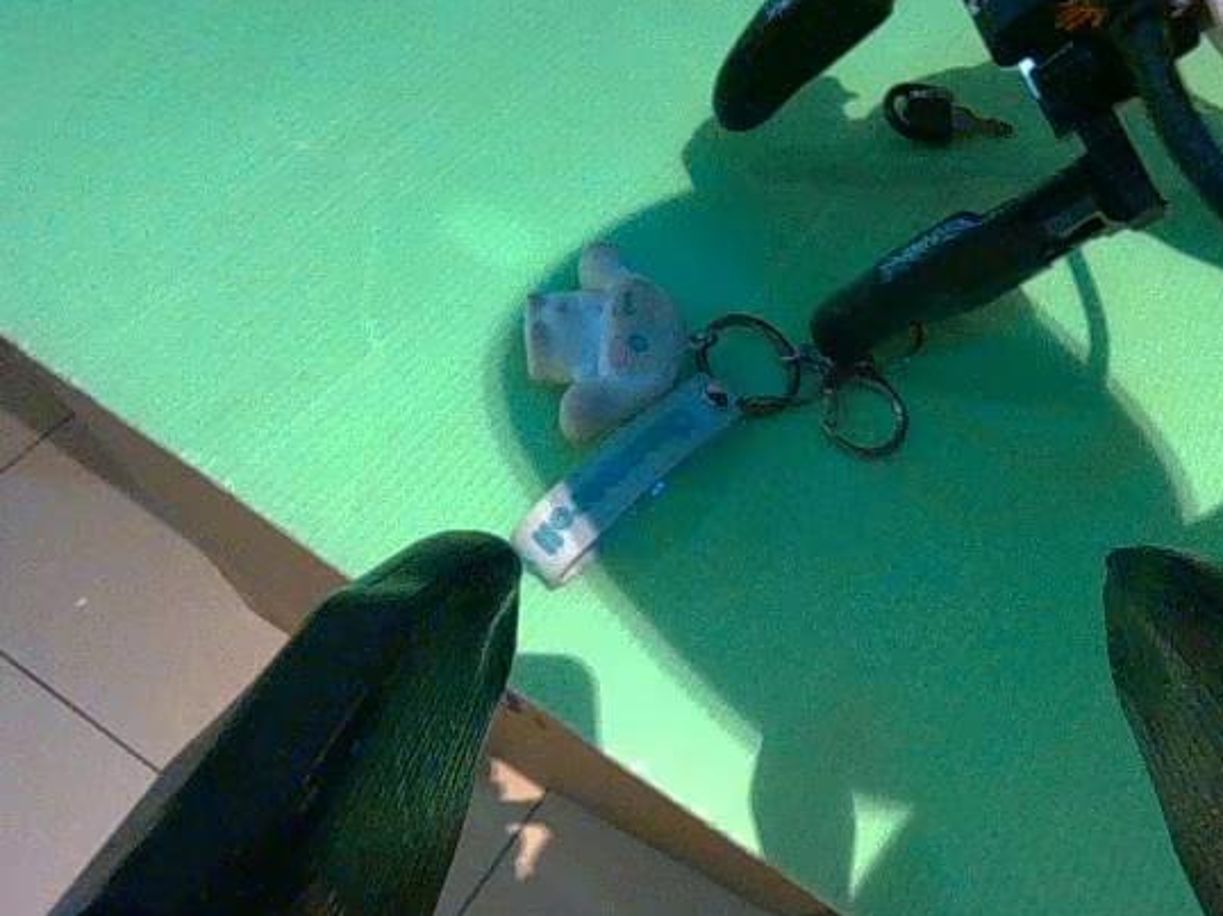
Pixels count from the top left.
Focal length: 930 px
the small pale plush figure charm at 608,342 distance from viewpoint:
209 millimeters
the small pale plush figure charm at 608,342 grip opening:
35 millimeters
